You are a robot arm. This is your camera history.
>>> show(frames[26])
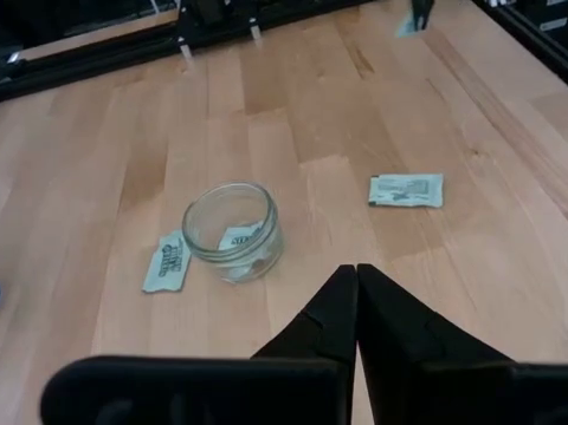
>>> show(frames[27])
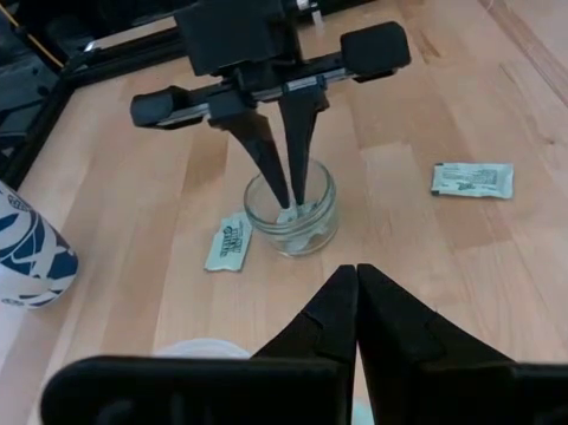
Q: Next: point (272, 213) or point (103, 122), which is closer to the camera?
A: Point (272, 213) is closer.
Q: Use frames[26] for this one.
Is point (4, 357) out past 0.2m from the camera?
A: yes
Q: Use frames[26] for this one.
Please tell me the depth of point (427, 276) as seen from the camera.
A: Approximately 0.272m.
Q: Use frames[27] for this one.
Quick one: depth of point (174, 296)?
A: I'd estimate 0.326m.
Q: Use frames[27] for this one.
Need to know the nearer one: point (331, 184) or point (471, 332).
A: Should be point (471, 332).
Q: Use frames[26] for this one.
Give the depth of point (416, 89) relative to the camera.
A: Maybe 0.414m.
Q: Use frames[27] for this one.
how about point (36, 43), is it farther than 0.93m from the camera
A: yes
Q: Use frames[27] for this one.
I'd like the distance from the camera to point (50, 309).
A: 0.360m from the camera.
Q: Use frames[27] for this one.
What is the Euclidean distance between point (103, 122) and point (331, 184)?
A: Best guess: 0.413m.
